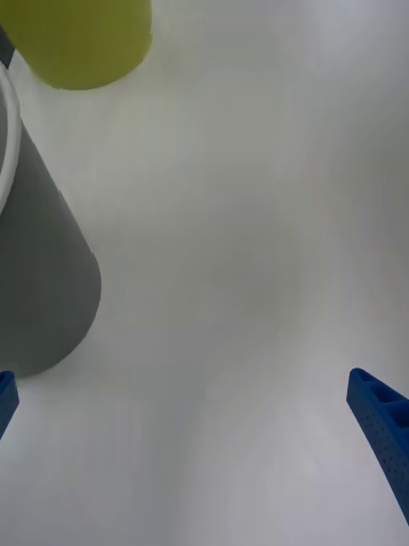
Which of the gray bin at (15, 309) and pixel (145, 516) is at the greater distance from the camera?
pixel (145, 516)
what is distance between pixel (98, 250) and the gray bin at (15, 309)
In centimeters, please. Number only.
17.4
When you look at this photo, can you tell me which of the two, pixel (320, 535) or pixel (141, 153), is positioned farther away from the camera that took it?
pixel (141, 153)
How far is pixel (226, 65) from me, looking through this camera in centimeters? Number only.
50.0
Give me the depth of pixel (98, 250). In centimeters, please. Number only.
43.6
Looking at this photo, what's the depth of pixel (98, 171) in centimeters? Number only.
46.7
